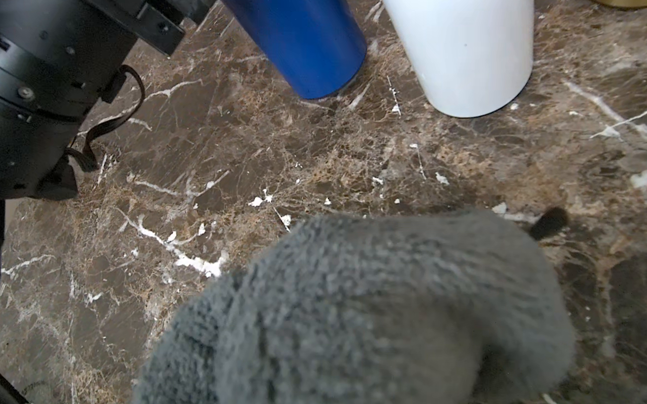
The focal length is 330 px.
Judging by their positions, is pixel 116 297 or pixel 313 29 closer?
pixel 313 29

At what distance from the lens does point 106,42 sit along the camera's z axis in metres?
0.144

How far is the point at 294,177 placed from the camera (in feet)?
0.853

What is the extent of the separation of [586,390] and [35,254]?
58.1cm

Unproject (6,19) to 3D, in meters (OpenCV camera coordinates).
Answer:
(-0.122, -0.066, 0.126)

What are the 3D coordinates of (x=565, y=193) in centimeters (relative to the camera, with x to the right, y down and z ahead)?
(12.3, -0.4, 16.7)

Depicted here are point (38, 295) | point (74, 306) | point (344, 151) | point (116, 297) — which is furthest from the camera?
point (38, 295)

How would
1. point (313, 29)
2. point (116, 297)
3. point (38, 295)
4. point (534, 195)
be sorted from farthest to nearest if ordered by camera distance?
point (38, 295)
point (116, 297)
point (313, 29)
point (534, 195)

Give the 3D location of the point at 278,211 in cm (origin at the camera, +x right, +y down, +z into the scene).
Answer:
(-3.5, 0.6, 26.0)

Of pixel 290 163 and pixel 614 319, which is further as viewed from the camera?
pixel 290 163

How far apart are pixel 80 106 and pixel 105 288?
0.250 meters

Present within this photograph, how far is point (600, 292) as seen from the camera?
5.94 inches

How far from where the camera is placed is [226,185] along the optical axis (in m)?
0.297

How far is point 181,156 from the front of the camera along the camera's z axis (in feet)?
1.129

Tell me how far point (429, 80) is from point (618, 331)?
14.0 centimetres

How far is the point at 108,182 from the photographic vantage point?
1.330ft

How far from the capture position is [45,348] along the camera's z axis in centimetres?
37.5

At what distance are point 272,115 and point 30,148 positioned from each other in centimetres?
17.2

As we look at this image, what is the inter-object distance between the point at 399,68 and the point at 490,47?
3.73 inches

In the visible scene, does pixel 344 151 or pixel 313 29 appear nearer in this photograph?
pixel 313 29

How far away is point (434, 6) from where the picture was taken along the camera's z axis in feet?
0.421

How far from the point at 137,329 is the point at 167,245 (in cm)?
7.1

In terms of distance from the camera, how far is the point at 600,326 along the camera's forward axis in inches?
5.83
